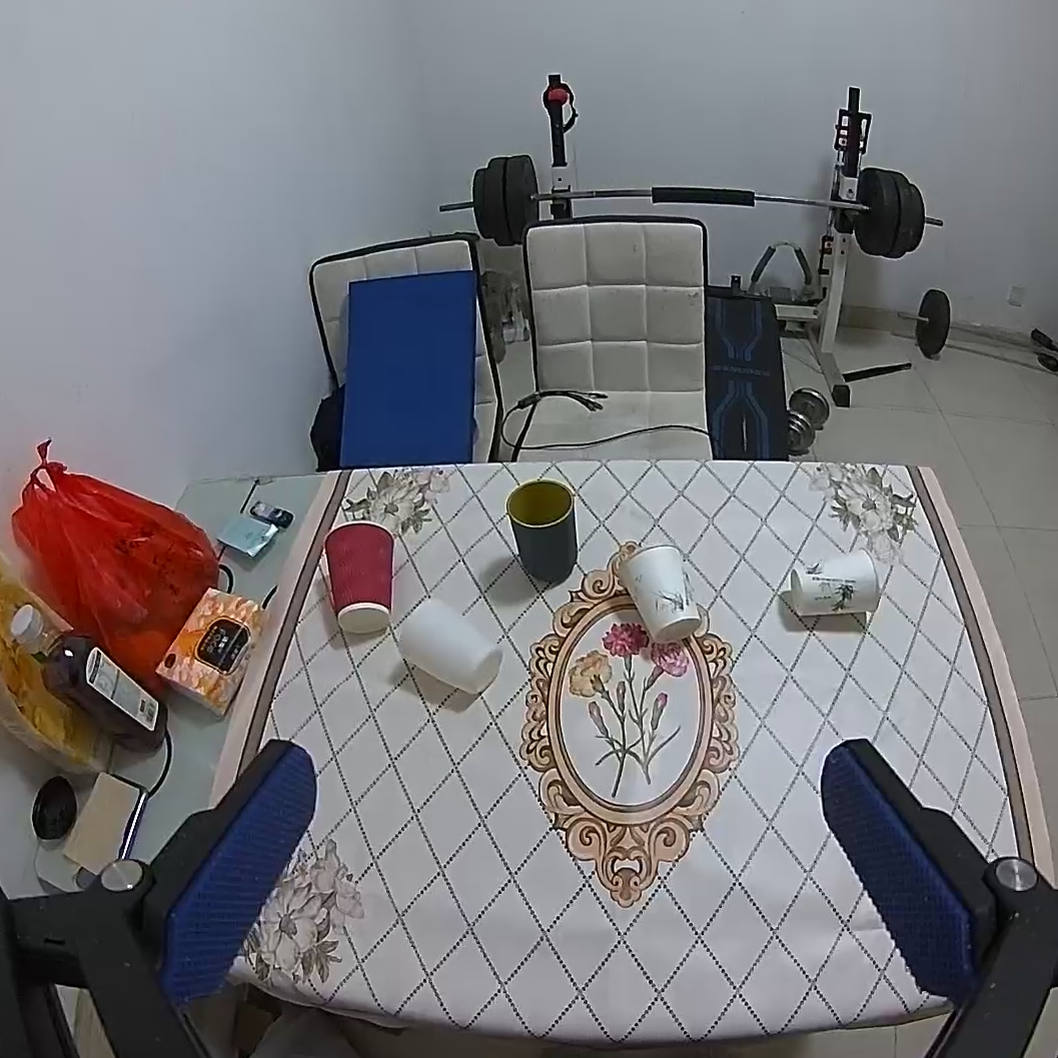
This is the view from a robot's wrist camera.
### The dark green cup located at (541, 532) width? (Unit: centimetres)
7.0

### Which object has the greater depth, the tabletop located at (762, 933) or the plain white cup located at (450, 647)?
plain white cup

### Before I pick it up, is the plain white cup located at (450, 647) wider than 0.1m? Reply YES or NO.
NO

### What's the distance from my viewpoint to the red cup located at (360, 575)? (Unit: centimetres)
69.5

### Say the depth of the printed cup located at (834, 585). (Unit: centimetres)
63.4

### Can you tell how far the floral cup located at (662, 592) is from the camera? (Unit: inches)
25.6

